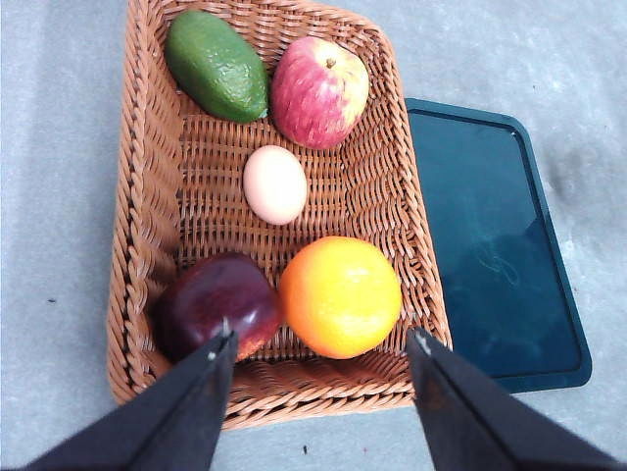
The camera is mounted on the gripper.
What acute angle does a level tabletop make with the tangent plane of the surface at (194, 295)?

Approximately 28°.

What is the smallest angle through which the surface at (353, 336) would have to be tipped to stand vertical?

Approximately 47°.

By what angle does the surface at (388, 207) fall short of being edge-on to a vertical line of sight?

Approximately 27°.

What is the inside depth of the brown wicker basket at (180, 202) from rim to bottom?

Approximately 0.056 m.

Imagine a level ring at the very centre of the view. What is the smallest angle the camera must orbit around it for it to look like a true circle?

Approximately 29°.

